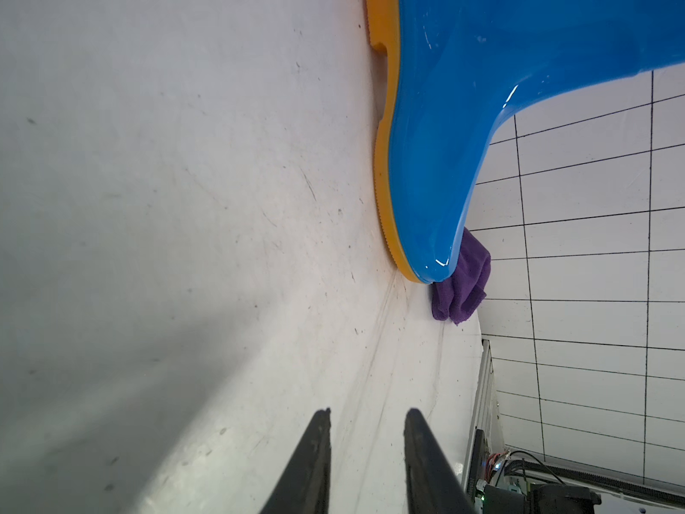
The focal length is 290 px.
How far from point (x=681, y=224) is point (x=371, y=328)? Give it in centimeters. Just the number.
53.4
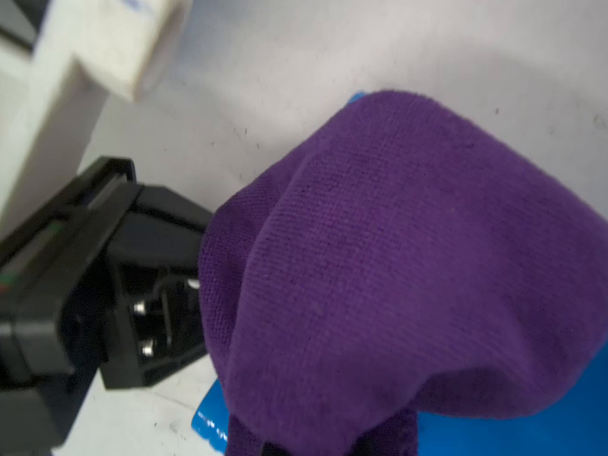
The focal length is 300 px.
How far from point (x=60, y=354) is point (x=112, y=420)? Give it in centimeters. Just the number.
15.2
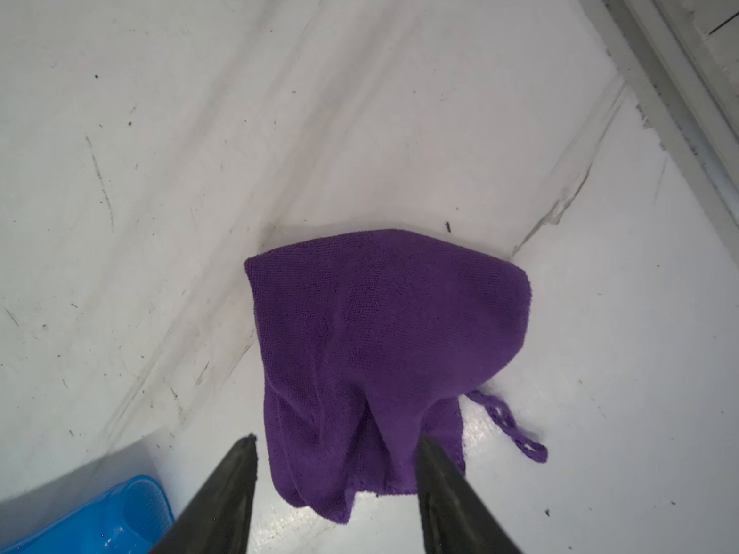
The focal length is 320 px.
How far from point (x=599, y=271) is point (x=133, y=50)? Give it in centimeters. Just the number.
29.2
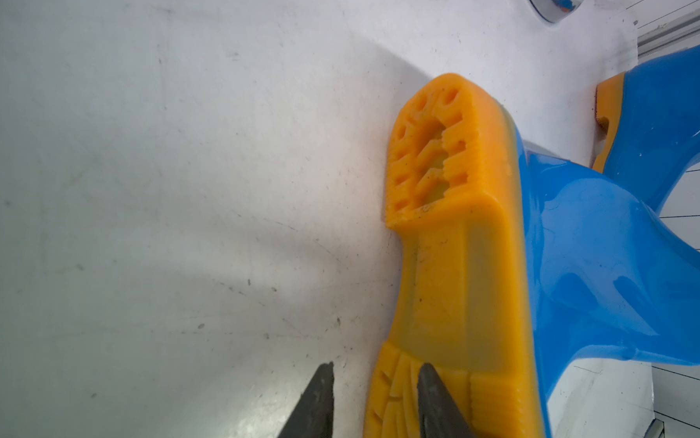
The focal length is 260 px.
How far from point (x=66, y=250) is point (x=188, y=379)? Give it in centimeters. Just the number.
5.3
